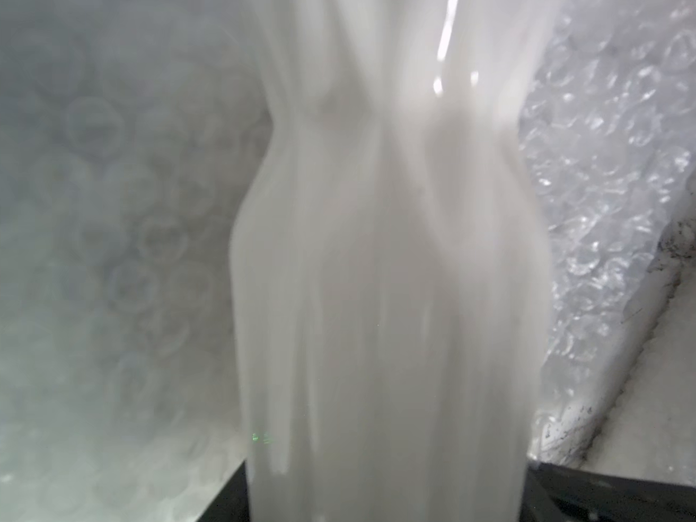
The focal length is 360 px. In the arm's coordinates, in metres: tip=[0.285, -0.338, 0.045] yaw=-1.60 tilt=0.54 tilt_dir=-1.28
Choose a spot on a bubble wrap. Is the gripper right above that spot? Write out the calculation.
Bubble wrap: at (673, 19)
Going straight down, the gripper lands at: (320, 400)
Gap right in the image ≈ 0.162 m
Gap up in the image ≈ 0.125 m
Image right, in the arm's axes = (cos(yaw), sin(yaw)) = (cos(-1.60), sin(-1.60)) = (-0.029, -1.000)
Image up, in the arm's axes = (-sin(yaw), cos(yaw)) = (1.000, -0.029)
Move = gap right × image right + gap up × image up = 0.162 × (-0.029, -1.000) + 0.125 × (1.000, -0.029) = (0.120, -0.166) m
New position = tip + move = (0.285, -0.338) + (0.120, -0.166) = (0.405, -0.504) m
Distance to move = √(0.120² + (-0.166)²) = 0.205 m
Lined up (within 0.02 m)? 0.205 ≥ 0.02, so no
